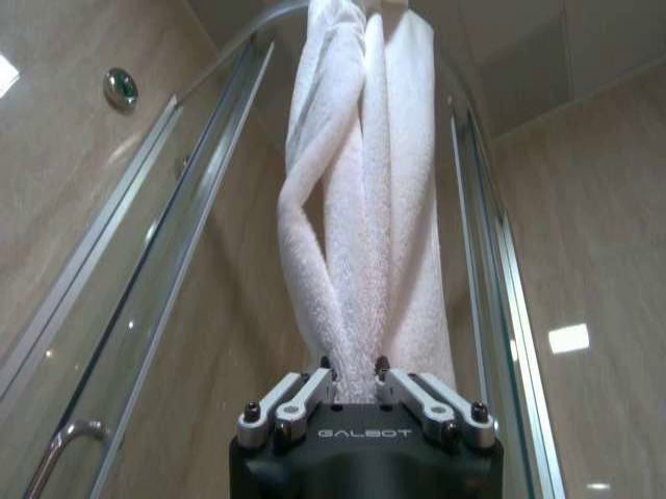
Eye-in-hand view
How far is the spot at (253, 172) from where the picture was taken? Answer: Looks like 145.8 centimetres.
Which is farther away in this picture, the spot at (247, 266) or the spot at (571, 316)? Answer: The spot at (247, 266).
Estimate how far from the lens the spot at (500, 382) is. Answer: Looks like 53.5 centimetres.
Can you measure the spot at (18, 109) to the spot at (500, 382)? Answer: 111.0 centimetres
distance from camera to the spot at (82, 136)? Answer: 89.6 centimetres or so.
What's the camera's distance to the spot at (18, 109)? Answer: Close to 79.3 centimetres.
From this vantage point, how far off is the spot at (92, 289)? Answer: It's roughly 78.2 centimetres from the lens.
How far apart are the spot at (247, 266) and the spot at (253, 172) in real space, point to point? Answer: It's about 33.9 centimetres.
